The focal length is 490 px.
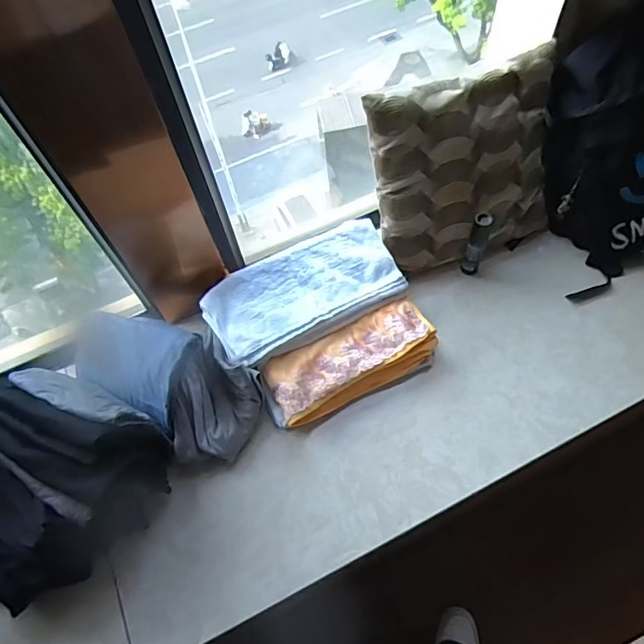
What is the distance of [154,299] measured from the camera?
1065mm

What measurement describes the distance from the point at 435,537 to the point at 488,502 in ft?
0.514

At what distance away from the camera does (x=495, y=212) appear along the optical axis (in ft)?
3.498

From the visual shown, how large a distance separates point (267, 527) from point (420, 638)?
0.564 meters

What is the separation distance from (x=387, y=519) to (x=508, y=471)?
0.797 ft

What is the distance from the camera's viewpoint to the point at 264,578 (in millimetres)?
840

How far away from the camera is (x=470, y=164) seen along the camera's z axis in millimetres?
973

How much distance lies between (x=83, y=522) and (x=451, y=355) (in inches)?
27.94

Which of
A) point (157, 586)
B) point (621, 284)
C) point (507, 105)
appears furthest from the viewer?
point (621, 284)

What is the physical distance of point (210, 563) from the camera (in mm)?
863

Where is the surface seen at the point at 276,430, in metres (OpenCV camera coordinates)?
(-0.087, 0.210, 0.952)

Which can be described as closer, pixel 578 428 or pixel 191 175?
pixel 191 175

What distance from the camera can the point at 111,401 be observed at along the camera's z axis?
84.0 cm

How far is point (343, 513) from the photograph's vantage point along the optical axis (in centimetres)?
87.8

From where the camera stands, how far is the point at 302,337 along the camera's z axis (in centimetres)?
96.5

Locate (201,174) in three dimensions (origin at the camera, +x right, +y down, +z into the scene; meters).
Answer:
(-0.207, -0.252, 0.842)

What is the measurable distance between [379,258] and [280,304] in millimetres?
229

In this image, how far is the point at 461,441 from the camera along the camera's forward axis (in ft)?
3.012

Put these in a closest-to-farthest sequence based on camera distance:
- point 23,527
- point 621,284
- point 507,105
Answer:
point 23,527, point 507,105, point 621,284

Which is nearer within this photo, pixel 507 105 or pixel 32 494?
pixel 32 494

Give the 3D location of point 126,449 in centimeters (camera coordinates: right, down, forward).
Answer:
(-34.6, 22.6, 86.8)

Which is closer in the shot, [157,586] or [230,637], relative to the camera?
[157,586]

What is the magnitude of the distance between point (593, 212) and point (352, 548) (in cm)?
83.3
